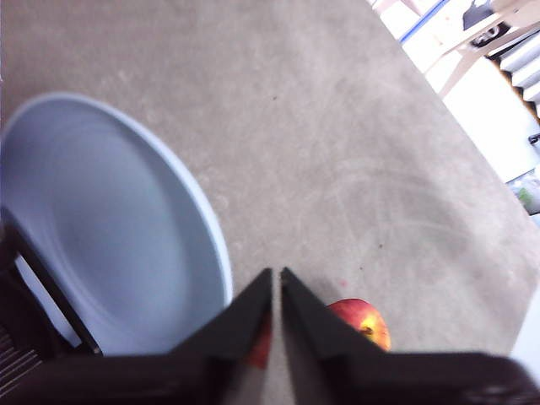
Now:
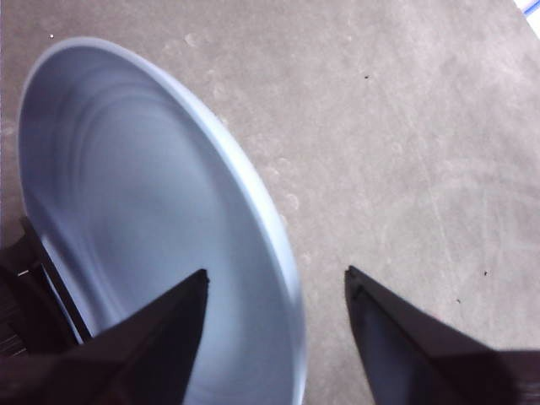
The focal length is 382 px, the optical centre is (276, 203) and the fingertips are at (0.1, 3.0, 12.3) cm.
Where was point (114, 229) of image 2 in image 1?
[81, 228]
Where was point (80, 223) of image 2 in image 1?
[51, 226]
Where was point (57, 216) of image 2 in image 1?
[29, 225]
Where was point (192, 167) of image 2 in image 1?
[145, 175]
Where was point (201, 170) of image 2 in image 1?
[152, 176]
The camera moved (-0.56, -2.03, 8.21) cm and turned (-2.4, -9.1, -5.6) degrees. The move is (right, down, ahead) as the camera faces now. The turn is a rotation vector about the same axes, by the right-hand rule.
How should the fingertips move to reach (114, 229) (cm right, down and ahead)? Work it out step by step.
Same point in image 1: (81, 228)
Lens distortion: small
Without the rotation = (81, 228) rotated by (2.4, 9.1, 5.6) degrees = (152, 196)
Parallax in x = 152 - 114 = 38 px
Pixels from centre = 152 - 276 = -124 px
Depth = (focal length · move right - pixels from centre · move ahead) / parallax = (382 · (-0.56) - (-124) · 8.21) / 38 = (-213.92 - (-1018.04)) / 38 = 804.12 / 38 = 21.2 cm
Right of the camera = (x - centre x) · depth / focal length = (114 - 276) · 21.2 / 382 = -9.0 cm
Down from the camera = (y - centre y) · depth / focal length = (229 - 203) · 21.2 / 382 = 1.4 cm
Offset = (right, down, depth) - fingertips = (-9.0, 1.4, 21.2) - (0.1, 3.0, 12.3) = (-9.1, -1.6, 8.9) cm
Between the fingers? no
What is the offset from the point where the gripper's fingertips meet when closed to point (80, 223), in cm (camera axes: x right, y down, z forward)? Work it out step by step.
Same point in image 1: (51, 226)
Lens distortion: small
Without the rotation = (51, 226) rotated by (2.4, 9.1, 5.6) degrees = (126, 191)
Parallax in x = 126 - 80 = 46 px
Pixels from centre = 126 - 276 = -150 px
Depth = (focal length · move right - pixels from centre · move ahead) / parallax = (382 · (-0.56) - (-150) · 8.21) / 46 = (-213.92 - (-1231.5)) / 46 = 1017.58 / 46 = 22.1 cm
Right of the camera = (x - centre x) · depth / focal length = (80 - 276) · 22.1 / 382 = -11.3 cm
Down from the camera = (y - centre y) · depth / focal length = (223 - 203) · 22.1 / 382 = 1.2 cm
Offset = (right, down, depth) - fingertips = (-11.3, 1.2, 22.1) - (0.1, 3.0, 12.3) = (-11.4, -1.8, 9.8) cm
Between the fingers? no
